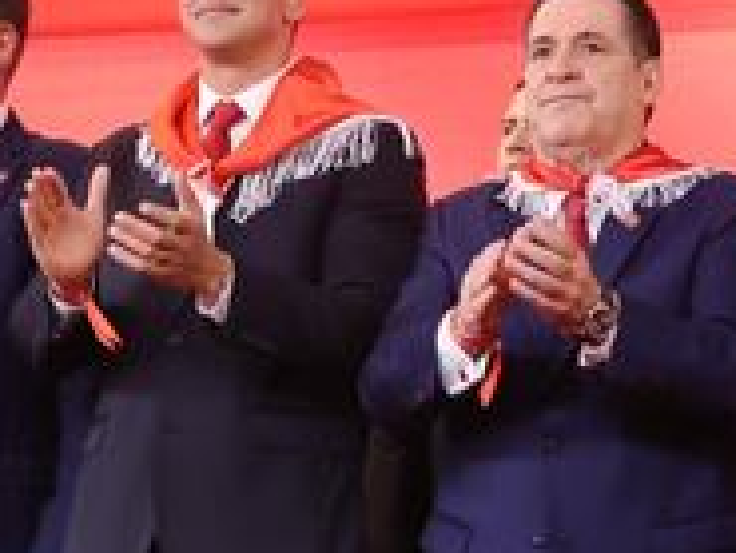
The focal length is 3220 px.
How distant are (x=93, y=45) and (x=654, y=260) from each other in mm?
3167

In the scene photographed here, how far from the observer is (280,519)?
380 centimetres

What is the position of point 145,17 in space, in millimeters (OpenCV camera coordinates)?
(-442, -515, 6494)

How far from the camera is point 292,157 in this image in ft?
13.0

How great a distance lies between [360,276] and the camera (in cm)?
391

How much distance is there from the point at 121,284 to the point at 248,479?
29 cm

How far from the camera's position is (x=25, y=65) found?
6.77 metres

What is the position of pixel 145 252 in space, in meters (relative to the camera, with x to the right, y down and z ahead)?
(-0.25, -0.03, 3.65)

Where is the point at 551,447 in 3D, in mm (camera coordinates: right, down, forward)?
(207, 193, 3635)

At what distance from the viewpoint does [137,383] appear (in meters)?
3.91

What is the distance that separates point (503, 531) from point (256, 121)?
0.69 m

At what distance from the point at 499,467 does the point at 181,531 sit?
1.30 ft

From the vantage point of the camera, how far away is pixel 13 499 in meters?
4.07

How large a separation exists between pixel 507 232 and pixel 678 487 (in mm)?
381

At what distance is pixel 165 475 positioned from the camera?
3824mm

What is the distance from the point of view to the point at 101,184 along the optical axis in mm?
3916

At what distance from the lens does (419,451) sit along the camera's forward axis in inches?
167
